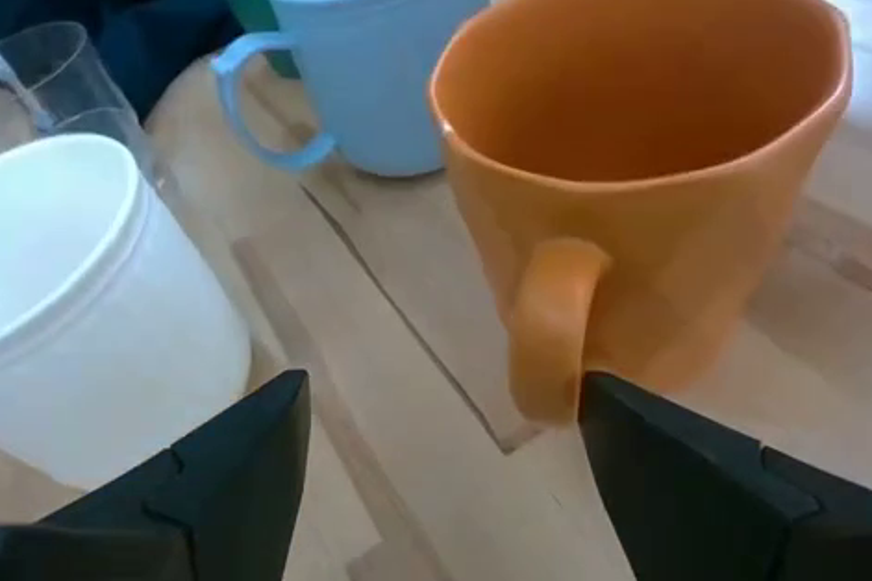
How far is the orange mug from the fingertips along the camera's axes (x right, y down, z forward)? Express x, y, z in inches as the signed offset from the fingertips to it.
[2.3, -3.0, 2.5]
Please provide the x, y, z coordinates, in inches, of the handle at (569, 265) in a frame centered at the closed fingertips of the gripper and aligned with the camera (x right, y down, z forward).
[0.8, -0.9, 0.3]
